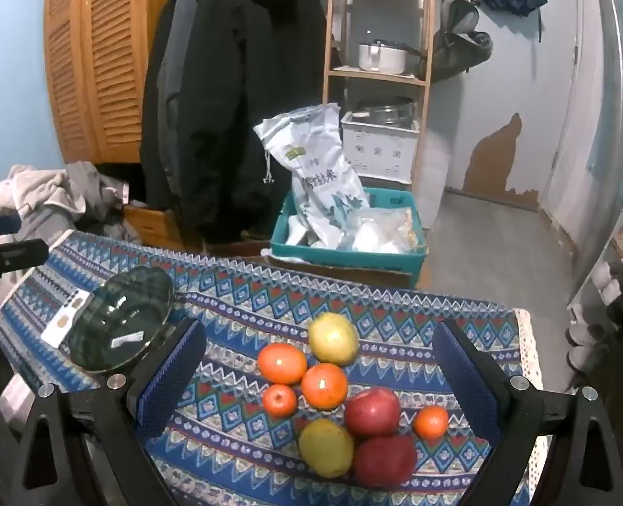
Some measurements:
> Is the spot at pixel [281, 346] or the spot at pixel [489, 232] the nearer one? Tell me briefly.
Should be the spot at pixel [281, 346].
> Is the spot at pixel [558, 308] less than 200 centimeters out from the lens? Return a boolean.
True
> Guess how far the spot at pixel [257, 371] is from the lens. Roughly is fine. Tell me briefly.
Somewhere near 39 centimeters.
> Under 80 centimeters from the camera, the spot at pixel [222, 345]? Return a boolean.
True
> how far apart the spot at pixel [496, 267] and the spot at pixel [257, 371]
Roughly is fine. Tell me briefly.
It's about 113 centimeters.
